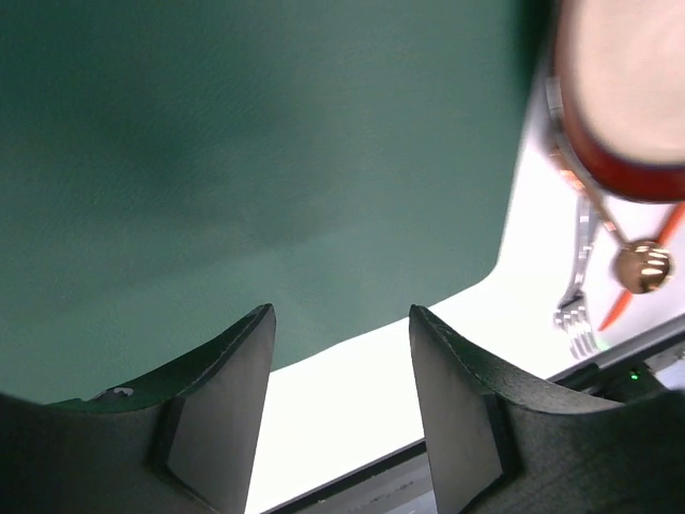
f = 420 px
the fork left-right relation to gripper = Right
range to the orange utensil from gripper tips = 26.9 cm
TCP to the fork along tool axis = 9.2 cm
